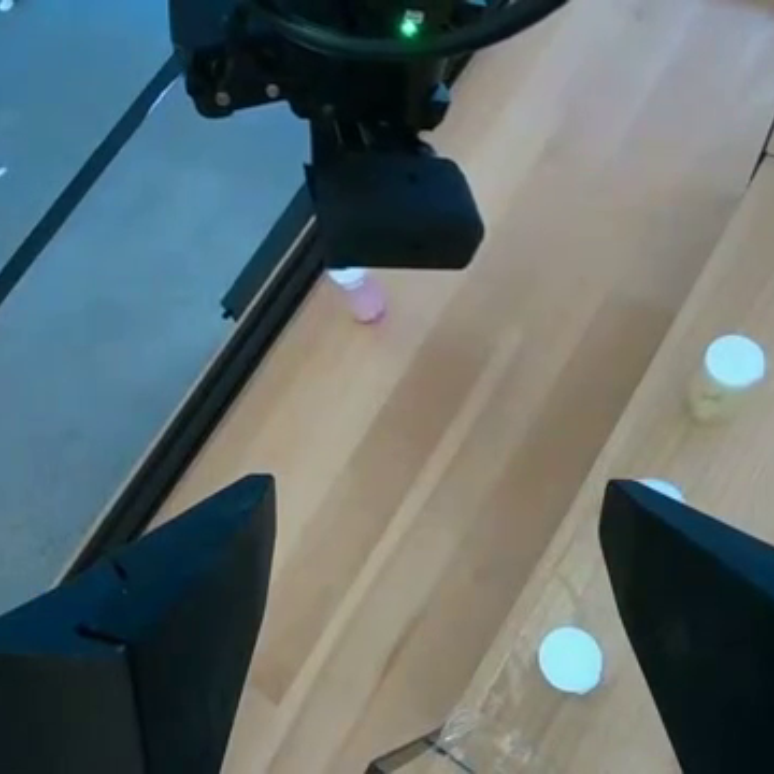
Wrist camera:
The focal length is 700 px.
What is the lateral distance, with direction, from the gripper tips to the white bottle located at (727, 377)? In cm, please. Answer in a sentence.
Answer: Compared with the fingertips, the white bottle located at (727, 377) sits off to the side by 15.5 cm to the right.
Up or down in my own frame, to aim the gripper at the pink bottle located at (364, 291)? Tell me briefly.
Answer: You'd move down.
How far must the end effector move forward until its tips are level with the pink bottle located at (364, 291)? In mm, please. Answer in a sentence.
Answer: Projected onto the approach axis, the distance from the fingertips to the pink bottle located at (364, 291) comes to 367 mm.
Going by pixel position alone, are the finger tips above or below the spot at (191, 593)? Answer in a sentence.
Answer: In the image, the finger tips are above the spot at (191, 593).
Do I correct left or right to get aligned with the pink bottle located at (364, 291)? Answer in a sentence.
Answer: With respect to the fingers, the pink bottle located at (364, 291) is located on the left.
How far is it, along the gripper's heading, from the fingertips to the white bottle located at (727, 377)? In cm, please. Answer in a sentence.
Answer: In the gripper's forward direction, the gap from the tips to the white bottle located at (727, 377) measures 21.5 cm.
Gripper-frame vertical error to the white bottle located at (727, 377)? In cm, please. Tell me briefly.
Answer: Move 5.0 cm down.
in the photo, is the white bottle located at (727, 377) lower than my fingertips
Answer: No.
